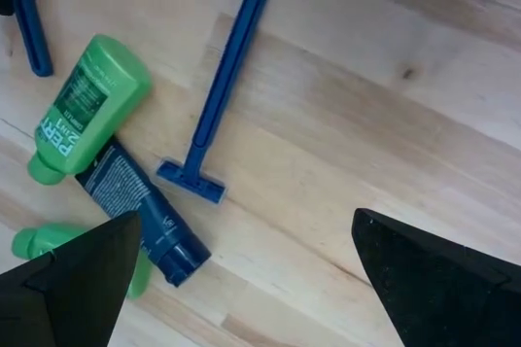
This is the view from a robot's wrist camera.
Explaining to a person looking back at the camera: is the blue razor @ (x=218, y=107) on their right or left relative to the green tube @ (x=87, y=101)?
left
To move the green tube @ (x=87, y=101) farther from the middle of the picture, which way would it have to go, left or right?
left
